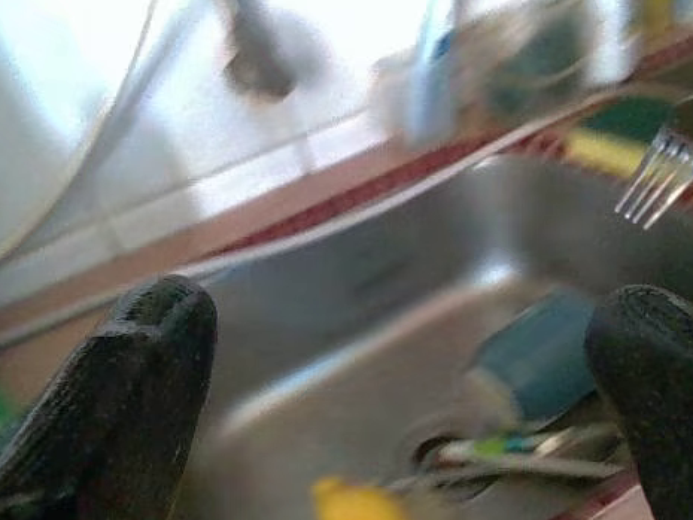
The distance between the lens and pixel (382, 440) is 49.5 cm.
The distance between the lens and pixel (555, 239) is 52.2 cm.
The distance between the lens and pixel (432, 343) is 55.9 cm.
The distance between the lens and pixel (331, 102) is 55.3 cm.
The distance between the lens and pixel (400, 277) is 55.5 cm.
The distance between the lens and pixel (239, 447) is 50.2 cm.
From the lens, pixel (449, 400) is about 50.2 cm away.
